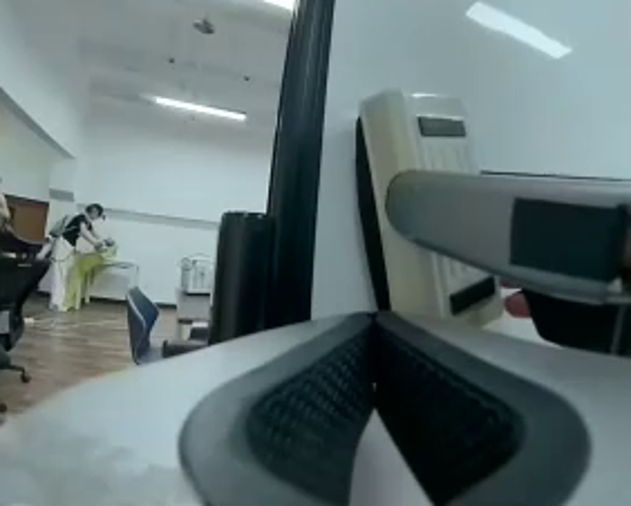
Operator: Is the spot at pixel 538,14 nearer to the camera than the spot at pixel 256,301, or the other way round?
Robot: The spot at pixel 256,301
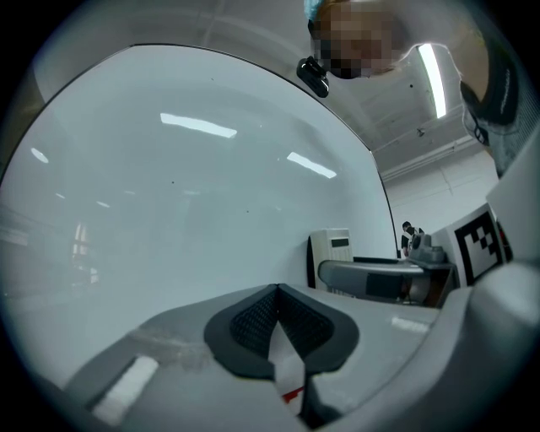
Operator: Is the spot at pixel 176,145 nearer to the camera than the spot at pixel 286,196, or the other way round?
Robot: The spot at pixel 176,145
